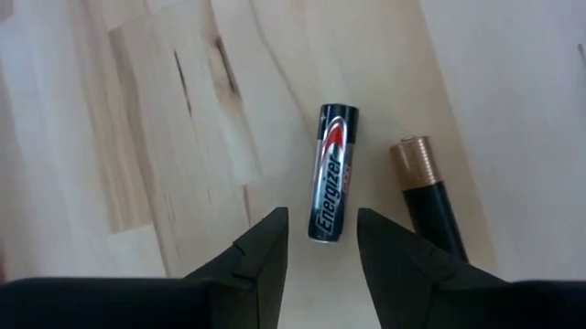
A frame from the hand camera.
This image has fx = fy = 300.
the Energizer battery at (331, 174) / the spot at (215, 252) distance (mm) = 62
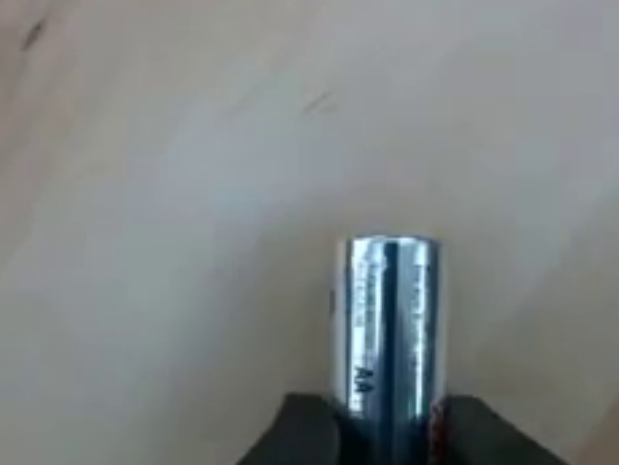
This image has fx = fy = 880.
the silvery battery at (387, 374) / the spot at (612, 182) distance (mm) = 41
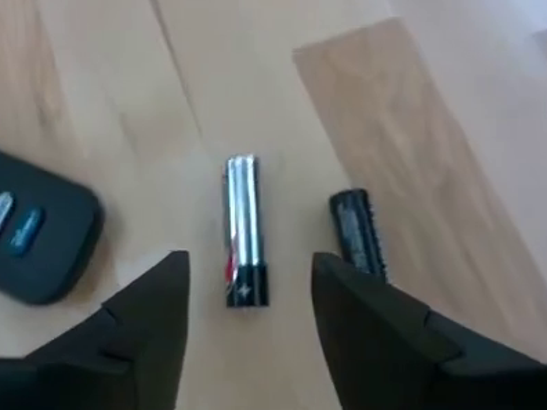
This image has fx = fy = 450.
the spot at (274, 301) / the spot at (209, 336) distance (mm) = 24
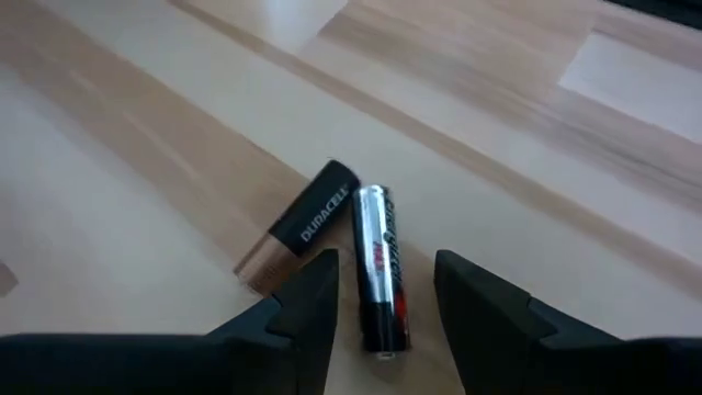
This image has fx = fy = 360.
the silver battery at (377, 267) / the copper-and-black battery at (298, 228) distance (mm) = 26
